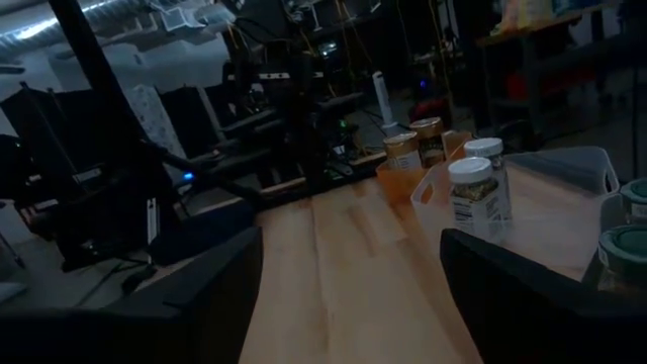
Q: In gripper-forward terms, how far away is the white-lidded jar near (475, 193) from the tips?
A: 23 cm
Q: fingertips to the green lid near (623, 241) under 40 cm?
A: yes
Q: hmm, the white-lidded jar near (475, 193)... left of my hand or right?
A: right
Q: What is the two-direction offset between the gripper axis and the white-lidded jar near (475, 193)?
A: right 15 cm, down 8 cm
